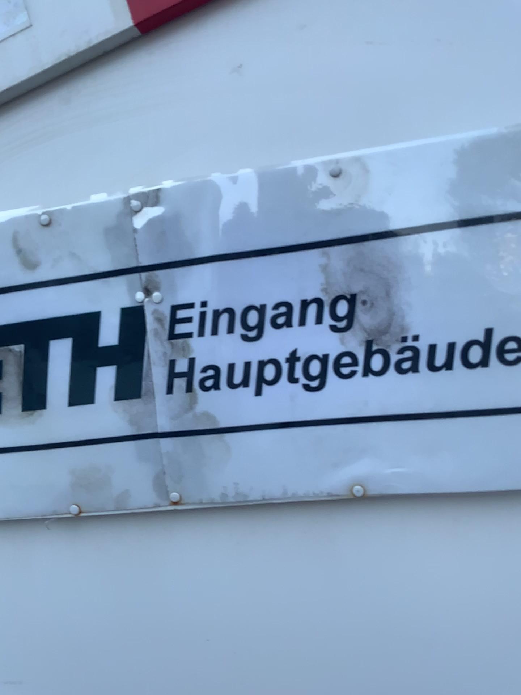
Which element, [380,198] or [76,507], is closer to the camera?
[380,198]

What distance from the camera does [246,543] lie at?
57 centimetres

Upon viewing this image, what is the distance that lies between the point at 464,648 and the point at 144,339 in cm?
41

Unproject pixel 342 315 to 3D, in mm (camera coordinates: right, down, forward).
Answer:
(73, -22, 510)

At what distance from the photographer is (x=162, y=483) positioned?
554 mm

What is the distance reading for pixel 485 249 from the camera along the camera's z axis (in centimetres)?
49

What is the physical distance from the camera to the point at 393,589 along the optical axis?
21.1 inches

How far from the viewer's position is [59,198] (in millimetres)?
616

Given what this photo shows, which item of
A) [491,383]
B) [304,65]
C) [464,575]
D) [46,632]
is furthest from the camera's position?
[46,632]

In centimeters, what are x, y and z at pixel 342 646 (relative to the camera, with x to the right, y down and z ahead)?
(8, 29, 54)

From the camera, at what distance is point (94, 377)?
56cm

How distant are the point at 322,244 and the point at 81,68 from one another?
1.07 feet

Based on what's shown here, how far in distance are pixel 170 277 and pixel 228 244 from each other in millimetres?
63

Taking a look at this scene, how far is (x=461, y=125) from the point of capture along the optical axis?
54 centimetres

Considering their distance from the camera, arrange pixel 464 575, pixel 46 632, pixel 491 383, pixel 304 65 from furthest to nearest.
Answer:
pixel 46 632, pixel 304 65, pixel 464 575, pixel 491 383

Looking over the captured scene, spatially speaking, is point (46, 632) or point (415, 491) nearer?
point (415, 491)

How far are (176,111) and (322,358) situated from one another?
30 cm

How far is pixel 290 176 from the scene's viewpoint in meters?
0.52

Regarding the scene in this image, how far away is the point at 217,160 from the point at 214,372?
216 millimetres

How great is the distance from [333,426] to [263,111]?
32 cm

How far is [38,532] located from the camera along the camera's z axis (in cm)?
61

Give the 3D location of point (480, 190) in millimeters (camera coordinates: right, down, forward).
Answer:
(188, -128, 491)

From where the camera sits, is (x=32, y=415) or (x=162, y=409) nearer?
(x=162, y=409)
